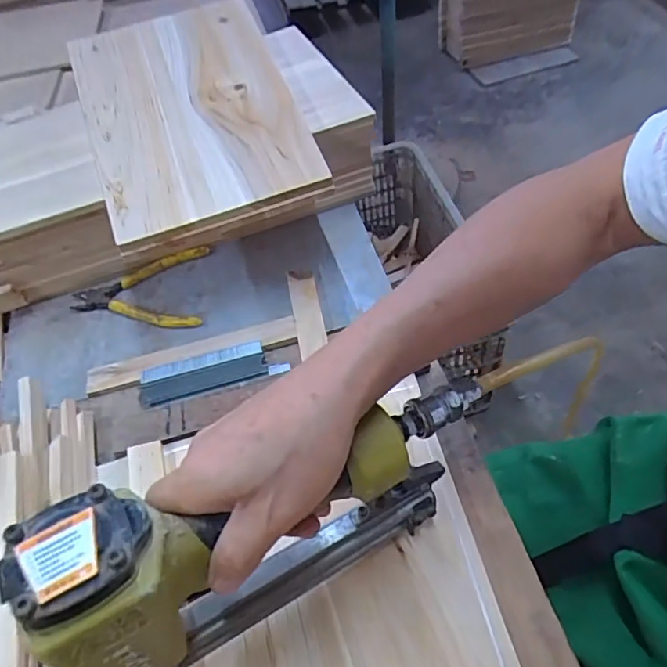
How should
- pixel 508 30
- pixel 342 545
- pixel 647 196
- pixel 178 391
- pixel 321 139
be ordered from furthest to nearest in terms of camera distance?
pixel 508 30 → pixel 321 139 → pixel 178 391 → pixel 342 545 → pixel 647 196

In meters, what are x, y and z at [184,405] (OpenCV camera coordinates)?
(-0.130, 0.062, 0.473)

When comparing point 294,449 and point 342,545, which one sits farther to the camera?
point 342,545

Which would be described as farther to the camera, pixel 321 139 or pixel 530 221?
pixel 321 139

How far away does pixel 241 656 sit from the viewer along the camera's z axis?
1.179ft

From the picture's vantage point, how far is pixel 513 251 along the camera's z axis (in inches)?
11.99

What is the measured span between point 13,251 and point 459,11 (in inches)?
76.05

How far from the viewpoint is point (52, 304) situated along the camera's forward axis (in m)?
0.594

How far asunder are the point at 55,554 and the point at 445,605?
248 millimetres

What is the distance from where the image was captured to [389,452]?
0.294 meters

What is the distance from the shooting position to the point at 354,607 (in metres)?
0.364

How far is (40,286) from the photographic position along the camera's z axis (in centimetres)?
57.5

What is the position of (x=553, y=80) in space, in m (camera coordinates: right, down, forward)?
(0.787, -0.907, 1.944)

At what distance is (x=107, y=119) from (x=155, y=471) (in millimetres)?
376

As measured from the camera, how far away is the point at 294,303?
54.1 centimetres

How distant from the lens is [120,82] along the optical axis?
60.6 cm

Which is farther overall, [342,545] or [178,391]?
[178,391]

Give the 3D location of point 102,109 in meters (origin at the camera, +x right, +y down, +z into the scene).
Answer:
(-0.249, -0.242, 0.585)

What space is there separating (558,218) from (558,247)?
0.060ft

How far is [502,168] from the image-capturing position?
1727 millimetres

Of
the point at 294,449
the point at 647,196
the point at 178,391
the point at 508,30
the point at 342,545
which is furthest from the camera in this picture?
the point at 508,30

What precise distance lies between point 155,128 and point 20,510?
37.6 centimetres
